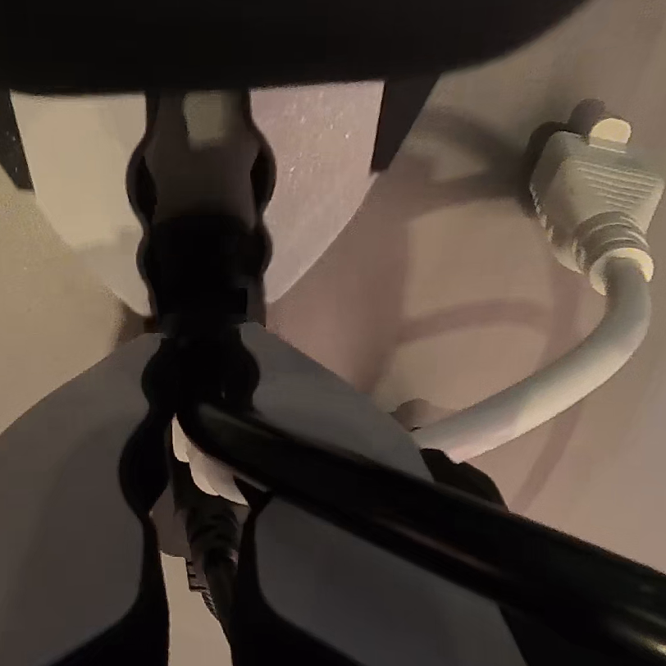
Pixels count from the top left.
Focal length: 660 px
distance camera the spot at pixel (x=592, y=293)
25.9cm
distance camera the spot at pixel (x=477, y=110)
22.6cm
distance camera the spot at pixel (x=202, y=566)
16.4cm
distance camera the spot at pixel (x=332, y=347)
24.2cm
distance camera the spot at pixel (x=440, y=398)
26.0cm
